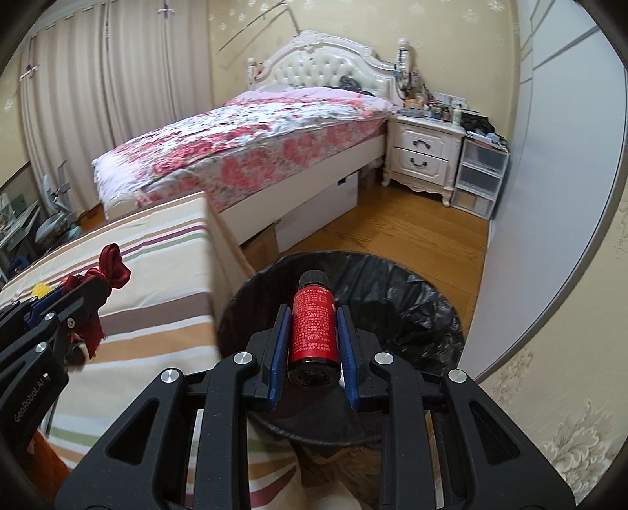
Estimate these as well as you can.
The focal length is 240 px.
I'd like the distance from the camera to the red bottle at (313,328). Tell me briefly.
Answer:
The distance between the lens and the red bottle at (313,328) is 10.4 centimeters.
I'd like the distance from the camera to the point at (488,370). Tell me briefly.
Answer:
The point at (488,370) appears at a camera distance of 38.8 centimeters.
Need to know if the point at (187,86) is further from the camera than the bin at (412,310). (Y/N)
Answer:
Y.
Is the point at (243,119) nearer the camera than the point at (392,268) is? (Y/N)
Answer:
N.
